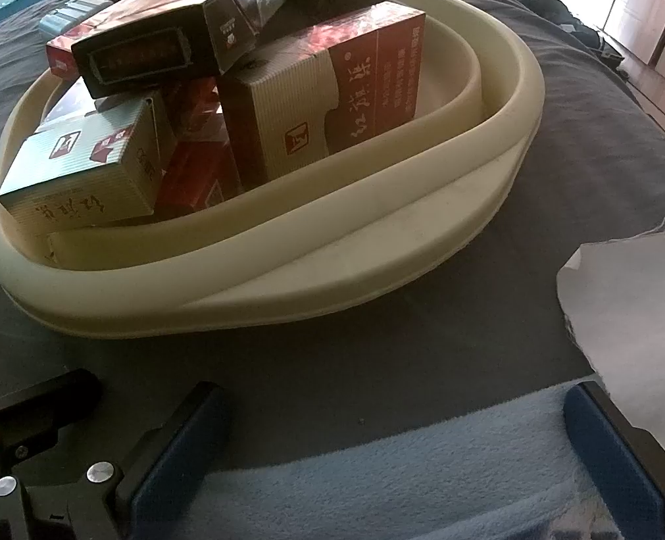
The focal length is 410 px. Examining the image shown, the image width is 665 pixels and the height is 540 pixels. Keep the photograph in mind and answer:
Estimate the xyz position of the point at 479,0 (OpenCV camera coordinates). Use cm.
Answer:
(12.3, -24.8, 29.7)

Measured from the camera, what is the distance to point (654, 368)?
0.112 m

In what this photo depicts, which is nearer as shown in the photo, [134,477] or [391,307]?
[134,477]

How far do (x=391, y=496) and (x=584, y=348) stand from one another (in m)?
0.084

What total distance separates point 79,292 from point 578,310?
16.5 centimetres

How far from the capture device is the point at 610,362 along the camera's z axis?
11.8 cm

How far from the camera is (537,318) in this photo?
0.133 meters

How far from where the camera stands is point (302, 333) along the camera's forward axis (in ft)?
0.447

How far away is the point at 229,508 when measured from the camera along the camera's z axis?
0.105 metres

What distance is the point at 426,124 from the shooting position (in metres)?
0.135

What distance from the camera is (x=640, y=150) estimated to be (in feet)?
0.596

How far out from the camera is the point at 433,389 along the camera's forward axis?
12.2cm

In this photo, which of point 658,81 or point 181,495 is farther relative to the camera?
point 658,81

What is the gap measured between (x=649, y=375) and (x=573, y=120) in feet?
0.512

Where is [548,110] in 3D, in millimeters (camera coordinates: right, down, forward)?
(123, -95, 203)

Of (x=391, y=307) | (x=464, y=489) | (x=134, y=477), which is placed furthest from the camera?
(x=391, y=307)

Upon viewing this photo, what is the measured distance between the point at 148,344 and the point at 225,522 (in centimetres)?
6.7

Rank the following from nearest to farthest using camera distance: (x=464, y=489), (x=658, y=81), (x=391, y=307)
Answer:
(x=464, y=489), (x=391, y=307), (x=658, y=81)

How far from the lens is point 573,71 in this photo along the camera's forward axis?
234mm

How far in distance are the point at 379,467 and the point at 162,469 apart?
62 mm

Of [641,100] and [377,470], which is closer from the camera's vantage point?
[377,470]

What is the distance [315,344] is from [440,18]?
0.682ft

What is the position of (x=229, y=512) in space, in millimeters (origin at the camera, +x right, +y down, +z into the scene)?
(-33, 71, 104)
